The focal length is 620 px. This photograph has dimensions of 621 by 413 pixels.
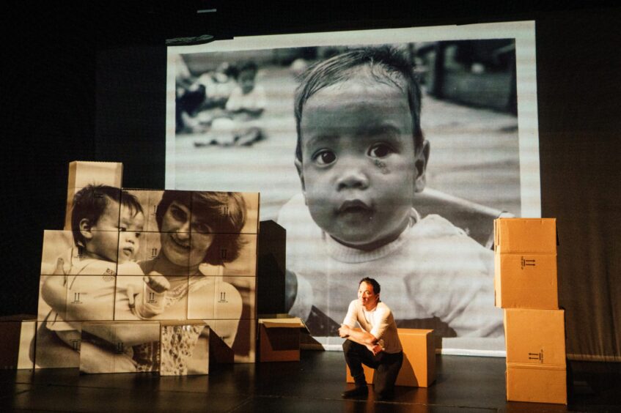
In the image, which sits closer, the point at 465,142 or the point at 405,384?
the point at 405,384

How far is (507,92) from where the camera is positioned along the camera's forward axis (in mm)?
5926

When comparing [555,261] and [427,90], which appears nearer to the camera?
[555,261]

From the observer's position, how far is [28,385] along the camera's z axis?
4387mm

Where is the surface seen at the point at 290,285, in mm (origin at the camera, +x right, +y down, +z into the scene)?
(-196, 789, 6195)

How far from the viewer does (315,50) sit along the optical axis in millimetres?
6309

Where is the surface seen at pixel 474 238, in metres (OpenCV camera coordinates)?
(1.55, 0.30, 5.91)

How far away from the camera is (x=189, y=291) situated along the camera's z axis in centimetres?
525

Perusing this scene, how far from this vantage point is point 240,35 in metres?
6.45

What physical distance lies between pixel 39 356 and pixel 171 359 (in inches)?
44.9

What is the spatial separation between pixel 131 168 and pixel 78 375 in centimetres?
241

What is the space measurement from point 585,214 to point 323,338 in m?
2.70

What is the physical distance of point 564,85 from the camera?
5805 millimetres

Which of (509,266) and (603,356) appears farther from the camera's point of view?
(603,356)

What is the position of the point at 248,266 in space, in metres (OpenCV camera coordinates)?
(-0.53, 0.52, 5.36)

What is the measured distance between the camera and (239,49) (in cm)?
645

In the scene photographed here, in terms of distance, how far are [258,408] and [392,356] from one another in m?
1.00

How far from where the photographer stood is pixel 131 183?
6.48 meters

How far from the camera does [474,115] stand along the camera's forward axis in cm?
596

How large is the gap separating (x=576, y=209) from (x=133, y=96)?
4.53 m

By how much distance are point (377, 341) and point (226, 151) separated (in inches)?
118
